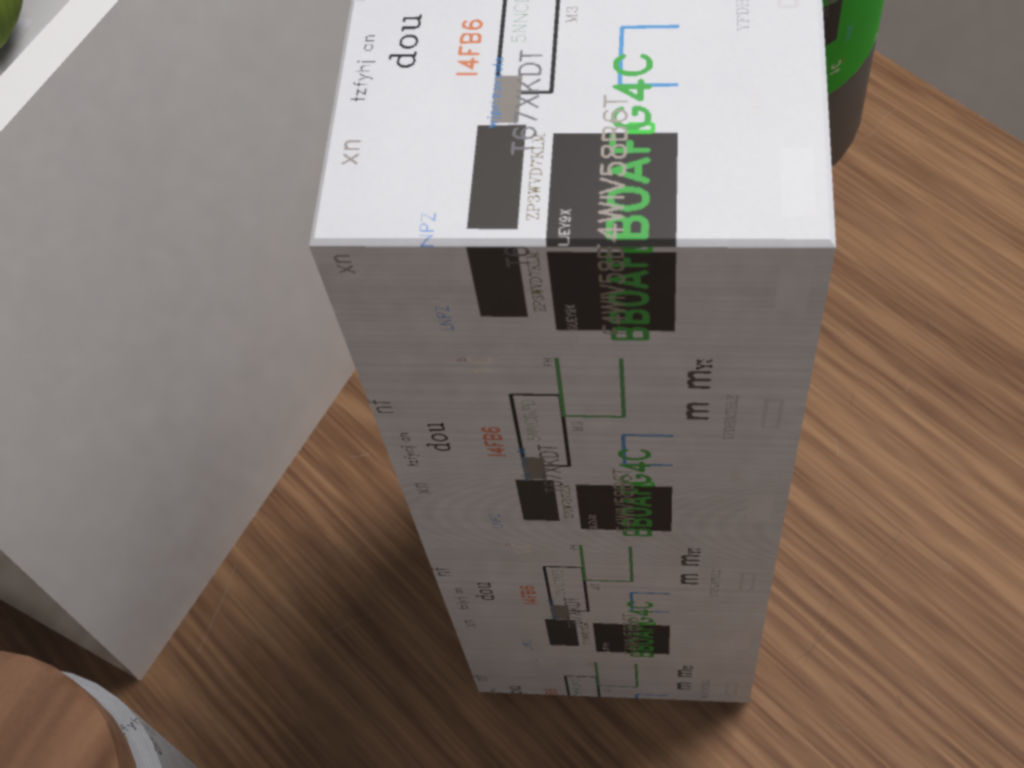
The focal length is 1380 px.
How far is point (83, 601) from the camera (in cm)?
32.8
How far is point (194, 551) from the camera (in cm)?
36.8
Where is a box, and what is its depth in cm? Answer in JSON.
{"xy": [586, 316], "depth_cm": 19.6}
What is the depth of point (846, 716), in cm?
34.7
